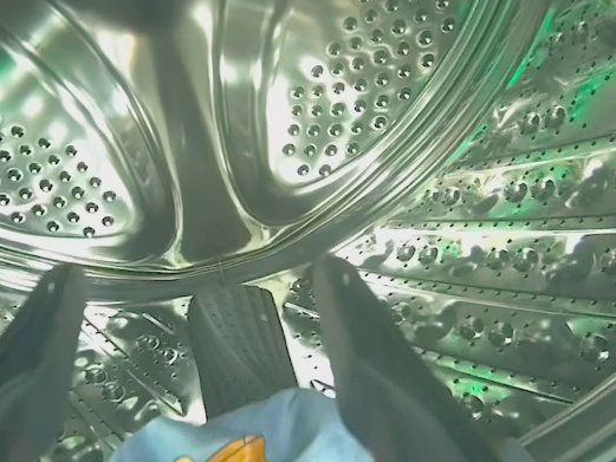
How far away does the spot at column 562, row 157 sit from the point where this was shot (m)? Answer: Close to 0.328 m.
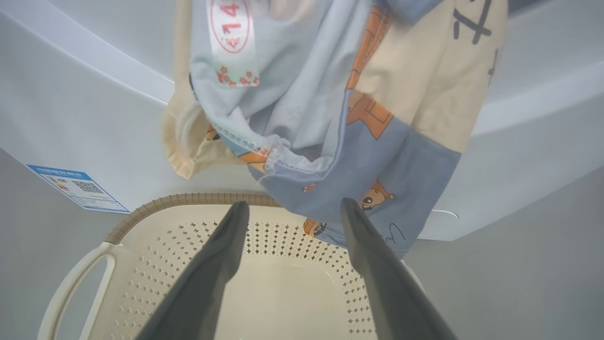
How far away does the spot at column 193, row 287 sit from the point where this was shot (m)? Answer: Close to 0.062 m.
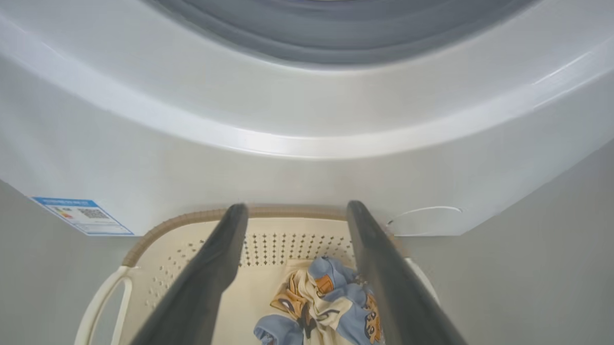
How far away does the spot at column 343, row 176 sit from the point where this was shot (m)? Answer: Close to 0.258 m.
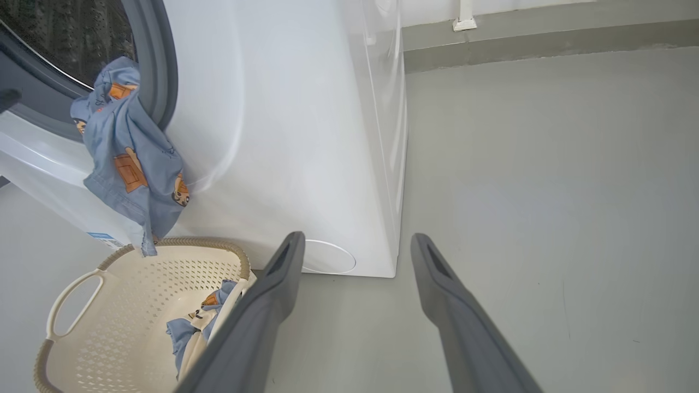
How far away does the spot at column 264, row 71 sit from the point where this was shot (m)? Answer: Close to 0.187 m.
